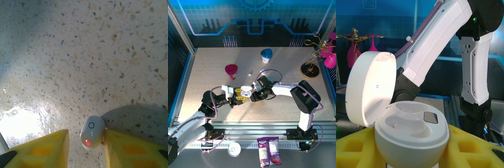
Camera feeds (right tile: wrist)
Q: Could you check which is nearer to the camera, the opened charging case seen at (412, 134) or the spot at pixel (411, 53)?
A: The opened charging case seen at (412, 134).
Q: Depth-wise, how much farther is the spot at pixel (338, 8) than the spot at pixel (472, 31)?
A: 39.9 cm.
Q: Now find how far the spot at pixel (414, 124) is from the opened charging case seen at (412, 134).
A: 0.8 cm.
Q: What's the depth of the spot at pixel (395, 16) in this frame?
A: 68.7 cm.
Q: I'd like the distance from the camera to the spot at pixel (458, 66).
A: 73.0 cm.
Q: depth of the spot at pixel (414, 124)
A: 7.2 cm.
